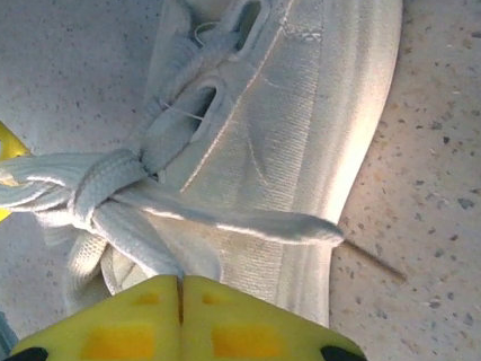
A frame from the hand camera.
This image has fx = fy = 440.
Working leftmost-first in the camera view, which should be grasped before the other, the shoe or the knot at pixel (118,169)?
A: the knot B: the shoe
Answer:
A
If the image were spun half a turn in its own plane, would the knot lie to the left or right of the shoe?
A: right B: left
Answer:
A
